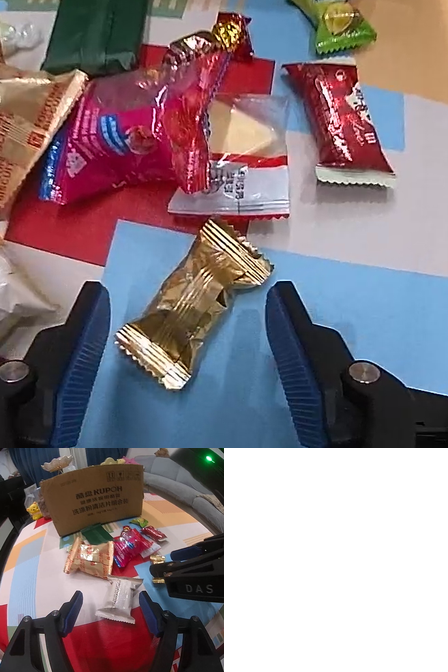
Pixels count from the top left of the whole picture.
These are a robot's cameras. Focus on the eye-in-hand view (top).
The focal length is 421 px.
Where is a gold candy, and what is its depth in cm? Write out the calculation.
Location: (194, 302)
Opposite edges: (142, 370), (245, 241)
Span in pixels = sqrt((245 - 142)**2 + (370 - 241)**2) = 165 px
Actual span ~ 5.5 cm
Depth = focal length * actual span / span in pixels = 421 * 5.5 / 165 = 14.0 cm
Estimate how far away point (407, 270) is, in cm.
13.9
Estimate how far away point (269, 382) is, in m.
0.130
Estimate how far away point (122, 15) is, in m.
0.186
